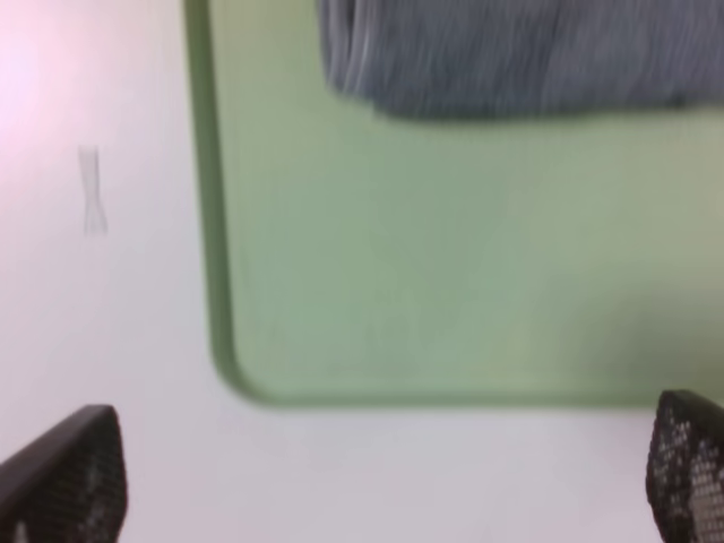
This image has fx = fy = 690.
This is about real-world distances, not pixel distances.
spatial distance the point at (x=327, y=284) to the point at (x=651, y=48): 6.8 in
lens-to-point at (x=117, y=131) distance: 12.6 in
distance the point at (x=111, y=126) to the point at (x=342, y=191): 4.3 in
